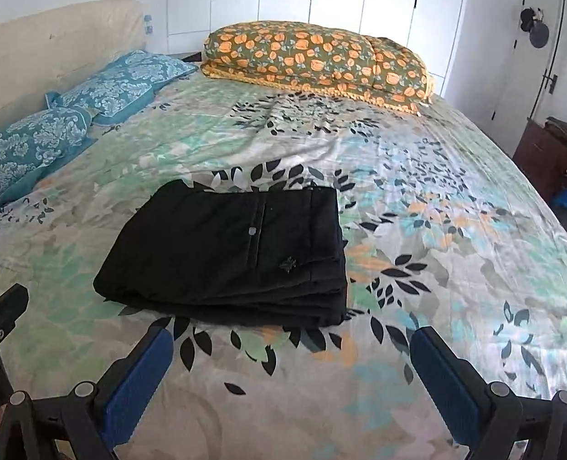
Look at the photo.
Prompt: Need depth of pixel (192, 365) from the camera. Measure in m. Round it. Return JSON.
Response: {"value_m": 0.26}

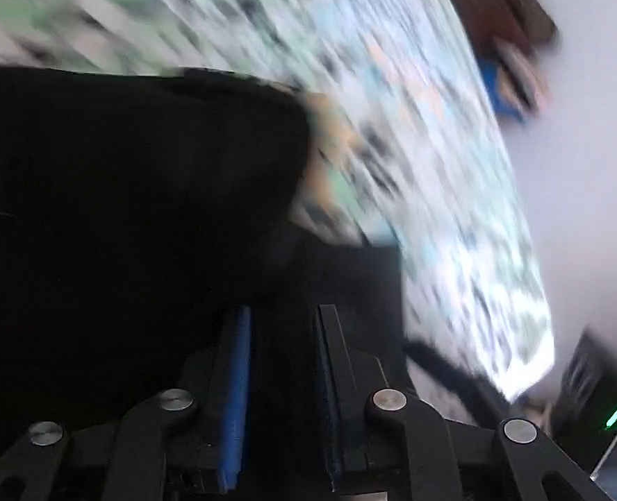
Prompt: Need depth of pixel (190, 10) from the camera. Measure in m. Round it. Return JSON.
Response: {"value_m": 0.29}

